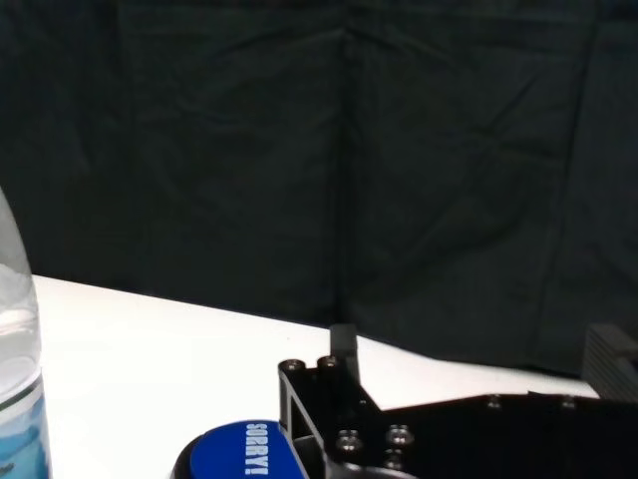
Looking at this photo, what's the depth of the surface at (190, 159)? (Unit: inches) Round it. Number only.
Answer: 20
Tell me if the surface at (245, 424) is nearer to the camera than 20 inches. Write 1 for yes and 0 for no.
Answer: 1
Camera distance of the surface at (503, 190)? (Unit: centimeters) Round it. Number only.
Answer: 44
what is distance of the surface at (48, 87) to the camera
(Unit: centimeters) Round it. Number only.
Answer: 53
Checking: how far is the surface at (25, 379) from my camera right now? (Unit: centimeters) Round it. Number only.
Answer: 17
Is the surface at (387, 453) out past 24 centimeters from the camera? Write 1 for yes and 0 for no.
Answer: 0
